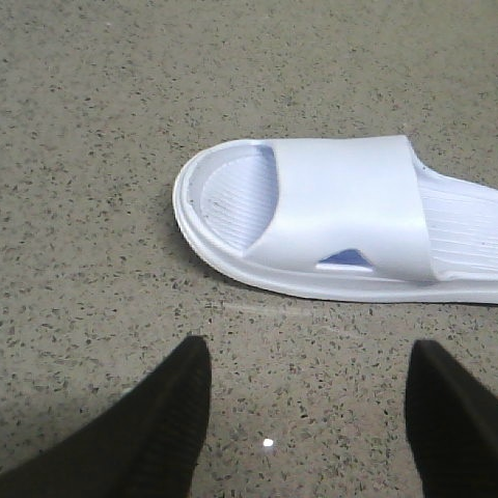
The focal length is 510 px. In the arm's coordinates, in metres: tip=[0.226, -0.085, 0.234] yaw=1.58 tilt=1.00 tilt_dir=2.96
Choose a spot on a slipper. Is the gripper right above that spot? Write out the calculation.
Slipper: at (319, 218)
Where the gripper would land: (213, 472)
Error right in the picture ~ 0.031 m
Error up in the picture ~ 0.110 m
Picture right, in the arm's axes = (cos(yaw), sin(yaw)) = (cos(1.58), sin(1.58)) = (-0.009, 1.000)
Picture up, in the arm's axes = (-sin(yaw), cos(yaw)) = (-1.000, -0.009)
Move = error right * picture right + error up * picture up = 0.031 * (-0.009, 1.000) + 0.110 * (-1.000, -0.009) = (-0.110, 0.030) m
New position = tip + move = (0.226, -0.085) + (-0.110, 0.030) = (0.116, -0.055) m
Distance to move = sqrt((-0.110)**2 + 0.030**2) = 0.114 m
Lined up (within 0.02 m)? 0.114 >= 0.02, so no
